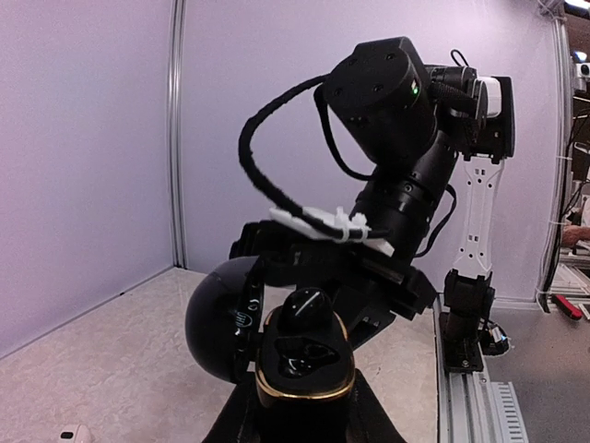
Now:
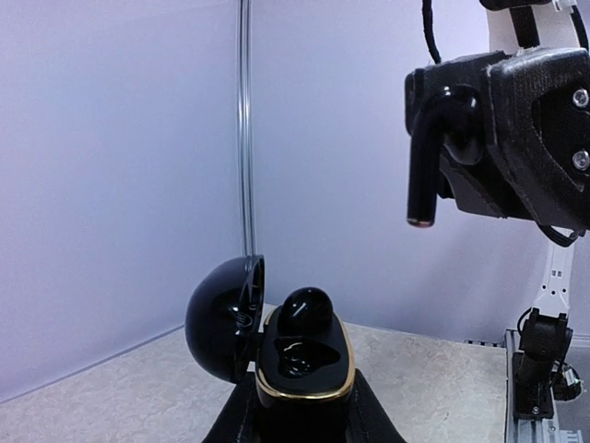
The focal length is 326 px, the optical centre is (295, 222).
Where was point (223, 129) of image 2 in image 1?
[153, 98]
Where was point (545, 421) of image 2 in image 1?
[475, 373]
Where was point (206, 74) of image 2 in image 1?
[138, 42]
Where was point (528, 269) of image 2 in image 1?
[452, 234]
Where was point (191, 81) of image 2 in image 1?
[124, 49]
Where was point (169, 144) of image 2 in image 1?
[99, 112]
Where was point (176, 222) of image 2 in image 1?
[105, 191]
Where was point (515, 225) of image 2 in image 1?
hidden
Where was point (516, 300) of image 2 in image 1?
[441, 264]
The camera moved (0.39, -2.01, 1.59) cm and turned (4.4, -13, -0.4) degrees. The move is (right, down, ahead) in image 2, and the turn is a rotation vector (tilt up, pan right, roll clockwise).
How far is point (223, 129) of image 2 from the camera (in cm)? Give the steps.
In image 1: (153, 98)
Lens distortion: too large to triangulate
Depth by eye ≈ 87.1 cm
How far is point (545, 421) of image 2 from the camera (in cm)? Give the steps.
In image 1: (475, 373)
Lens distortion: too large to triangulate
Depth by eye ≈ 32.3 cm
